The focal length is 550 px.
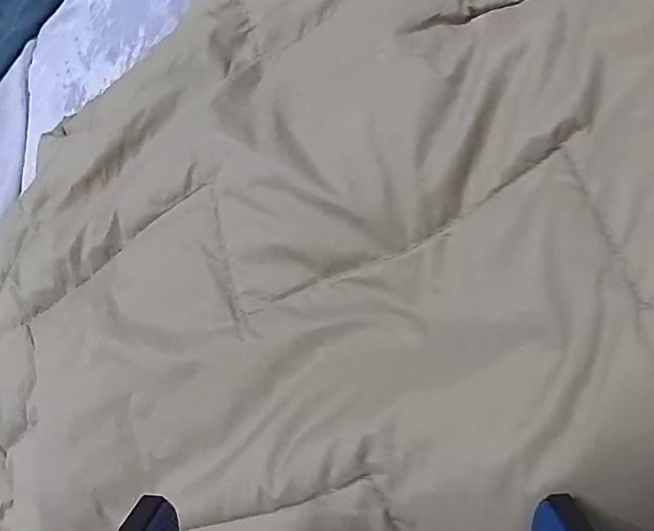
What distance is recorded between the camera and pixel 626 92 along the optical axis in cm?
12.8

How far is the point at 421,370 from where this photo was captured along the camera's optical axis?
0.14 meters

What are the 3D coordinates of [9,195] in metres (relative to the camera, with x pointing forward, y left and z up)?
(0.517, 0.341, 0.088)

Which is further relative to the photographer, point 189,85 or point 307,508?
point 189,85

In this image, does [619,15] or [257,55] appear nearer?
[619,15]

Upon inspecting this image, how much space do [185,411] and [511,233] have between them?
126mm

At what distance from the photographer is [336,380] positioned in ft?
0.52

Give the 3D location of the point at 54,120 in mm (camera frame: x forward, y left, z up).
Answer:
(504, 280, 160)

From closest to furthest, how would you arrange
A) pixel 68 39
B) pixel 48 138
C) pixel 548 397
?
1. pixel 548 397
2. pixel 48 138
3. pixel 68 39

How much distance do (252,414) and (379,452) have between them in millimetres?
48

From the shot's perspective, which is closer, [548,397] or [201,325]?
[548,397]

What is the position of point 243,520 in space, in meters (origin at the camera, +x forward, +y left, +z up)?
(0.164, 0.028, -0.083)

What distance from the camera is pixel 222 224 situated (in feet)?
0.65

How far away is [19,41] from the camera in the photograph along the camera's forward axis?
23.81 inches

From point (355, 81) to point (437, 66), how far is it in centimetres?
2.9

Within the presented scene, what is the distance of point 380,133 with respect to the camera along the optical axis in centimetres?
16.7

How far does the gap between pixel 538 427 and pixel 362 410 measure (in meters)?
0.05

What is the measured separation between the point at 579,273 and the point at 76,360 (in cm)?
21.1

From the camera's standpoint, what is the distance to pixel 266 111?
0.20 m

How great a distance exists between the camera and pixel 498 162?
14.8cm

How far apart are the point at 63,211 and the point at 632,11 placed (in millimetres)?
266

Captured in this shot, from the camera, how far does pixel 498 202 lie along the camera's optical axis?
0.477 feet

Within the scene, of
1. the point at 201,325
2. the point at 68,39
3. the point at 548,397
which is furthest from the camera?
the point at 68,39
